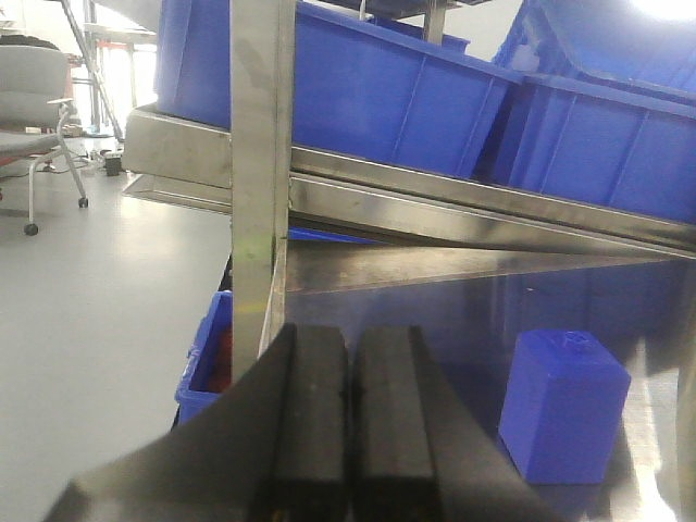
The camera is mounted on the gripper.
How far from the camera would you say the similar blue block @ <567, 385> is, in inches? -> Roughly 11.0 in.
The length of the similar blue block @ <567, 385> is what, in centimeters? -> Roughly 8.4 cm.
